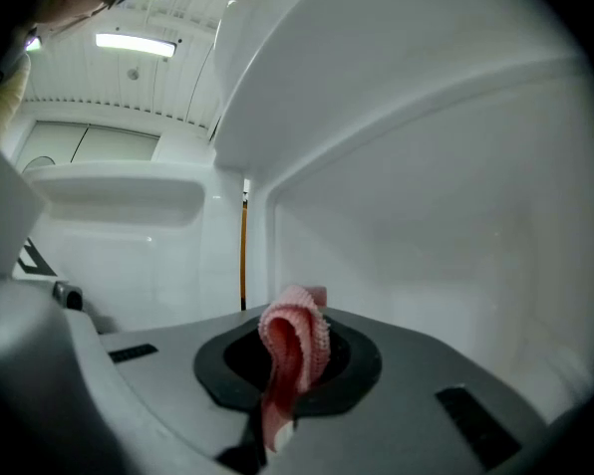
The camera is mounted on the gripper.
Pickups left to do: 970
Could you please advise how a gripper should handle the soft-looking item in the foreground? It would be best to pinch a raised fold gently and lift slowly, so that it doesn't snag on anything nearby.
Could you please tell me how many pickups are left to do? There are 970 pickups left to do.
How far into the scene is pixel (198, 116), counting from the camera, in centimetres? 207.5 cm
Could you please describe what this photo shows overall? A wide-angle view shows a white, smooth-walled interior with a lit ceiling above. In the foreground, a pink, textured strip of fabric-like material is at a dark, rounded opening in a grey surface. Dark, blurry shapes frame some of the edges of the view.
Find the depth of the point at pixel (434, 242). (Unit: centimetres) 14.1 cm
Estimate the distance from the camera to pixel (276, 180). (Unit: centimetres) 10.3 cm
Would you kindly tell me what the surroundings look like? The surroundings are a bright indoor space with glossy white moulded panels and a ceiling light.
